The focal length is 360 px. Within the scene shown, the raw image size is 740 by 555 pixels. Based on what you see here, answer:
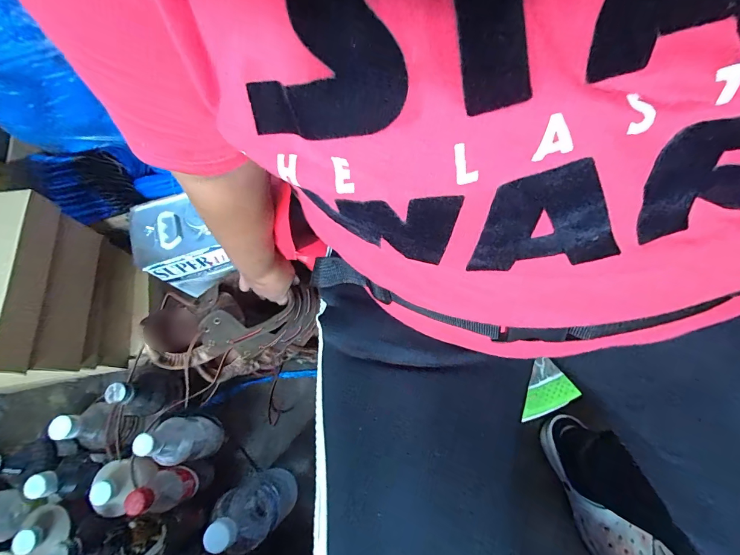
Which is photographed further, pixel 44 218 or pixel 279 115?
pixel 44 218

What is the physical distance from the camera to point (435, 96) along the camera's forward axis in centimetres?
10.3

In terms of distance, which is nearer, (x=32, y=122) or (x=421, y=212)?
(x=421, y=212)

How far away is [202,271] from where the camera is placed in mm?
583

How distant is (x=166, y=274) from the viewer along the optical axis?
0.561 metres

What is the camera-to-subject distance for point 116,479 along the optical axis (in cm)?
51.5

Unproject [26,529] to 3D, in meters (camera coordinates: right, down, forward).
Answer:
(-0.471, 0.345, 0.493)

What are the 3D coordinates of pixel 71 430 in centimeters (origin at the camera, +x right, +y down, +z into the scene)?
(-41.7, 21.4, 50.3)

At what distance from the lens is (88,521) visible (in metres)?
0.521

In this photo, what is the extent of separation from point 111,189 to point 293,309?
34.6cm

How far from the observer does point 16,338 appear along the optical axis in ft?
1.269

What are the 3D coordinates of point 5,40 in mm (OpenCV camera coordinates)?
(-447, -291, 441)

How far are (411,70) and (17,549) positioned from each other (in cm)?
74.0

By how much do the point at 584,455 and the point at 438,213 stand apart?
1.791 ft

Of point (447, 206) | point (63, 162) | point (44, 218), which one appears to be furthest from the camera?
point (63, 162)

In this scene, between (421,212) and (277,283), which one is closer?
(421,212)

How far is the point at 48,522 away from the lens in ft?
1.653

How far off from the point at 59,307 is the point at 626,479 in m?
0.736

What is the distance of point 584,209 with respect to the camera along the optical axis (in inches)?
4.91

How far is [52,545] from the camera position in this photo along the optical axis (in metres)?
0.493

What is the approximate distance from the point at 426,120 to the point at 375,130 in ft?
0.054

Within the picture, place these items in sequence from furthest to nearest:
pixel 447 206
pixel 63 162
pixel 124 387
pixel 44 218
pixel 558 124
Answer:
pixel 63 162 → pixel 124 387 → pixel 44 218 → pixel 447 206 → pixel 558 124

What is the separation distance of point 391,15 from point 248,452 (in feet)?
2.292
